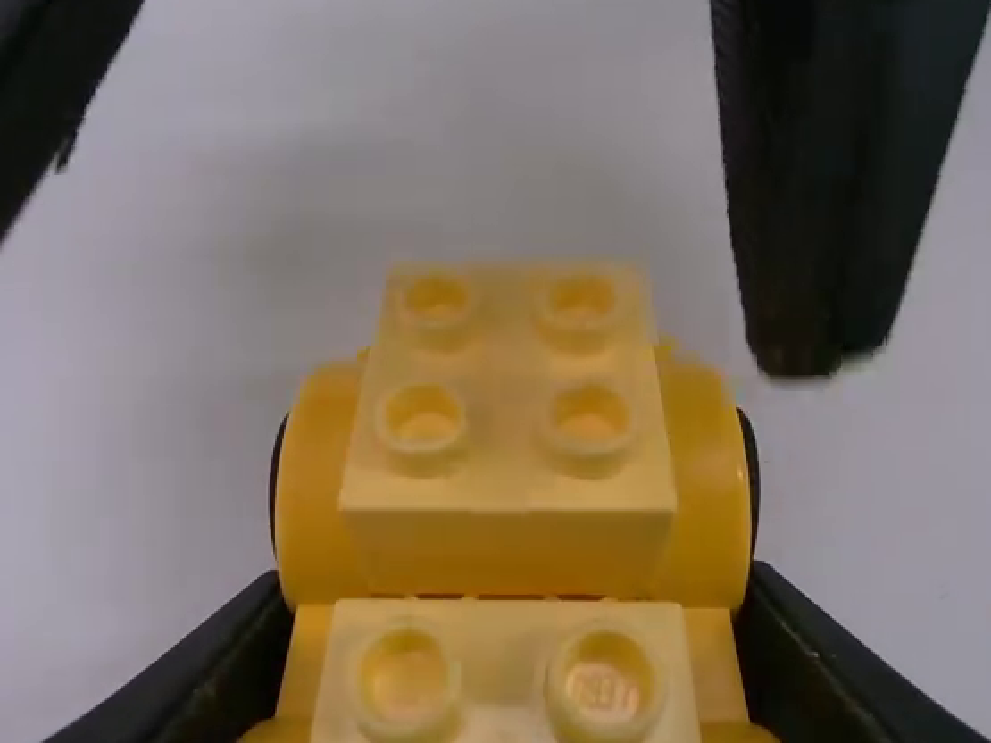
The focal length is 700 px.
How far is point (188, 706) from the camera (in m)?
0.061
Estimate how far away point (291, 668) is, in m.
0.072
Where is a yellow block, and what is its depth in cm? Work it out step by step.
Location: (483, 686)
Edge pixels: (320, 687), (693, 687)
Span in the image = 693 - 320 = 373 px
Real span ≈ 3.3 cm
Depth = focal length * real span / span in the image = 700 * 3.3 / 373 = 6.2 cm
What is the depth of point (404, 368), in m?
0.080
